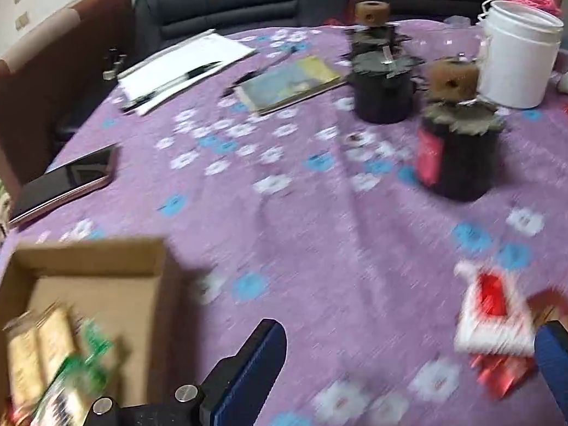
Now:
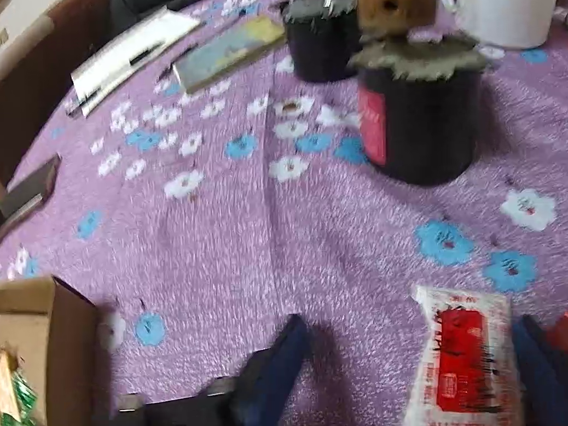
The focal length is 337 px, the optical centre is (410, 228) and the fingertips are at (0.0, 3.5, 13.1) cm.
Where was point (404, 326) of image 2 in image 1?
[450, 284]
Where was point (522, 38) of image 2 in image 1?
[524, 101]
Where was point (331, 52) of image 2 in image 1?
[385, 101]
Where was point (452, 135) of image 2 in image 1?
[478, 170]
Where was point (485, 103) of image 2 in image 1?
[499, 150]
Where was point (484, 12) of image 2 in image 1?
[498, 80]
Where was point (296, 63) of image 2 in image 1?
[357, 106]
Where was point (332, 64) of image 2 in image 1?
[385, 110]
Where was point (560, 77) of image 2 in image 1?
[550, 132]
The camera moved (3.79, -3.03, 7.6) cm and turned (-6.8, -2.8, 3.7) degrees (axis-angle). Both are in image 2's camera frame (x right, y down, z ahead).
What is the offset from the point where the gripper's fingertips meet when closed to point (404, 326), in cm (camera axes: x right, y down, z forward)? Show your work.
Same point in image 1: (450, 284)
Lens distortion: small
Without the rotation = (450, 284) rotated by (6.8, 2.8, -3.7) degrees = (468, 241)
Disparity in y = 241 - 326 = -85 px
Pixels from centre = 241 - 228 = 13 px
Depth = (focal length * move down - pixels from centre * move ahead) / disparity = (337 * (-3.03) - 13 * 7.6) / (-85) = (-1021.11 - 98.8) / (-85) = -1119.91 / (-85) = 13.2 cm
Right of the camera ~ -0.2 cm
Down from the camera ~ 4.0 cm
From the fingertips = (right, down, depth) - fingertips = (-0.2, 4.0, 13.2) - (0.0, 3.5, 13.1) = (-0.2, 0.5, 0.1) cm
Between the fingers? yes
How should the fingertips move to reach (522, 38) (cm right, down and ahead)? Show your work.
Same point in image 1: (524, 101)
Lens distortion: too large to triangulate
Depth by eye ~ 23.6 cm
Right of the camera ~ 9.3 cm
Down from the camera ~ -15.8 cm
From the fingertips = (right, down, depth) - fingertips = (9.3, -15.8, 23.6) - (0.0, 3.5, 13.1) = (9.3, -19.3, 10.5) cm
Between the fingers? no
